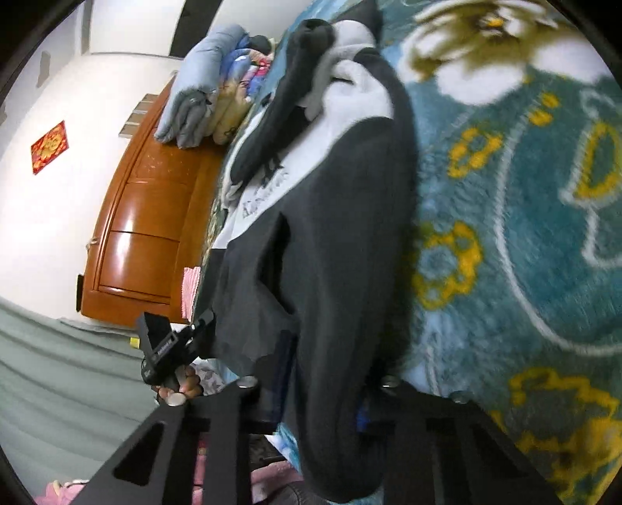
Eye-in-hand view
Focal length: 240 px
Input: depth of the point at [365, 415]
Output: 7.1 centimeters.
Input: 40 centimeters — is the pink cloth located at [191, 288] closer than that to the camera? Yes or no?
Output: No.
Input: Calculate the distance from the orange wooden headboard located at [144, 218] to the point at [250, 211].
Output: 95.1 centimeters.
